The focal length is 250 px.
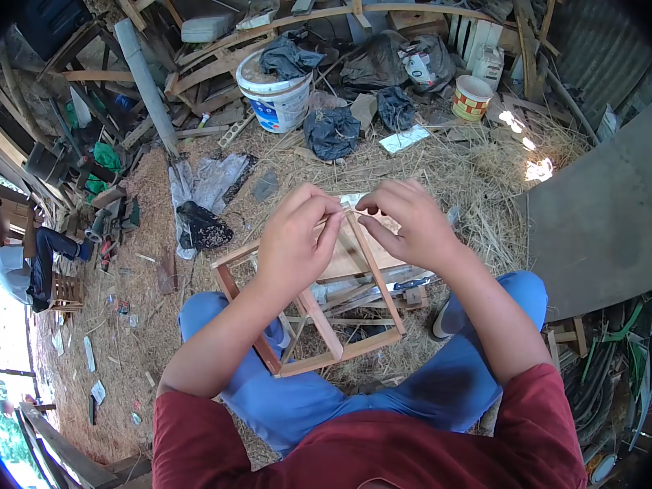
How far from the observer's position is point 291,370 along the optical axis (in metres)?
0.36

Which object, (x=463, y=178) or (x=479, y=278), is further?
(x=463, y=178)

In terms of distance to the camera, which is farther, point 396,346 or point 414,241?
point 396,346

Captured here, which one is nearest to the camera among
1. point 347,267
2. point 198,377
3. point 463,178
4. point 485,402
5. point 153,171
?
point 198,377

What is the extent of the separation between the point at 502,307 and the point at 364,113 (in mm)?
1008

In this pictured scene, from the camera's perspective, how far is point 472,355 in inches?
13.81

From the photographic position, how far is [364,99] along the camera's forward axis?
3.352 feet

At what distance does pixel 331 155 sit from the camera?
1000mm

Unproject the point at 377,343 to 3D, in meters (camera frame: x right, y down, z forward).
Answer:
(0.078, 0.150, 0.355)

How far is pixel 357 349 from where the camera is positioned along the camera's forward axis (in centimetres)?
35.5

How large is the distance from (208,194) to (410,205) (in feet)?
3.21

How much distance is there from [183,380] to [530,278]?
582 millimetres

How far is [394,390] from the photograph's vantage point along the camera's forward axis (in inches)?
18.27

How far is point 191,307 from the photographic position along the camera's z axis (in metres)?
0.37

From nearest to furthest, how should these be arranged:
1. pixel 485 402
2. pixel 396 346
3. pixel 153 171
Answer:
pixel 485 402
pixel 396 346
pixel 153 171

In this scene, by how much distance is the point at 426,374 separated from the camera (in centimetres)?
41.0

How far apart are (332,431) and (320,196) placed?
14.23 inches

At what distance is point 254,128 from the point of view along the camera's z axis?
114.2 cm

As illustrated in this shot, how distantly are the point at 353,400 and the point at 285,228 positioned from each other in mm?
419

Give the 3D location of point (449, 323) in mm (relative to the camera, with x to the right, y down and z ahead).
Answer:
(374, 237, 665)

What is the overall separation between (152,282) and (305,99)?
3.613ft

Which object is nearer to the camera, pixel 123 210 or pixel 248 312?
pixel 248 312

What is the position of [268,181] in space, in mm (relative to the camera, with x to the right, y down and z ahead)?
(-248, -273, 1035)
